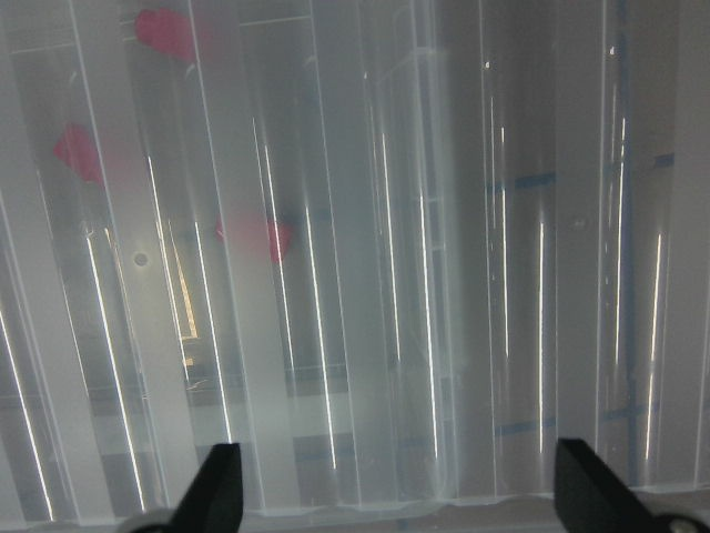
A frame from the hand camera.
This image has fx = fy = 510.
Query: What depth would a depth sensor at the camera report for the point at (64, 288) in inches?
Result: 11.9 inches
Query: What's the camera's distance to the point at (27, 334) in inches?
Result: 12.2 inches
Query: Please report the distance between the lens and the point at (527, 164). In inches, please.
Result: 11.2 inches
Query: What's the distance to the point at (435, 441) from the camera position in inches?
Result: 12.8 inches
Query: how far away is the point at (79, 137) from the camera in this shot
In inches, please.
Result: 11.1 inches
Query: Please tell me the depth of the point at (392, 303) as seen from the camera. In inches, please.
Result: 11.9 inches
Query: What's the range from the camera to the point at (587, 295) in inches?
Result: 11.8 inches
